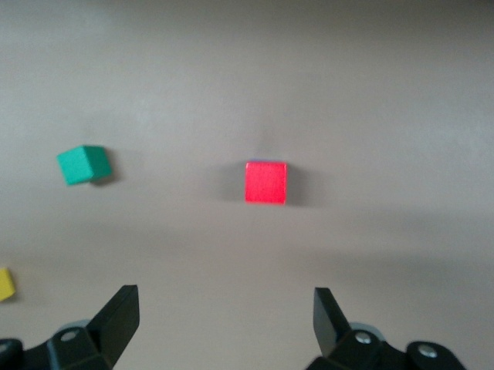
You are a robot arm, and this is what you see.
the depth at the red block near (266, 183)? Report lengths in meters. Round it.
Around 0.38 meters.

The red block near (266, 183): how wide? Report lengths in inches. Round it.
Around 2 inches.

